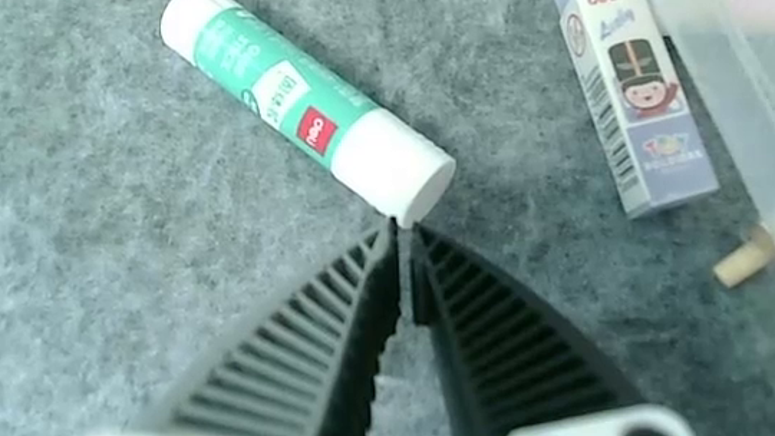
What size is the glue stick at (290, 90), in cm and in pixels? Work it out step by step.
Physical size ≈ 9.0 cm
Edge pixels: (170, 1), (437, 200)
Size in pixels = sqrt((437 - 170)^2 + (200 - 1)^2) = 333 px
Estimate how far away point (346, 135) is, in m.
0.15
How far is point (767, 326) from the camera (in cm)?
15.9
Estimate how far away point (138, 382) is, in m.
0.16
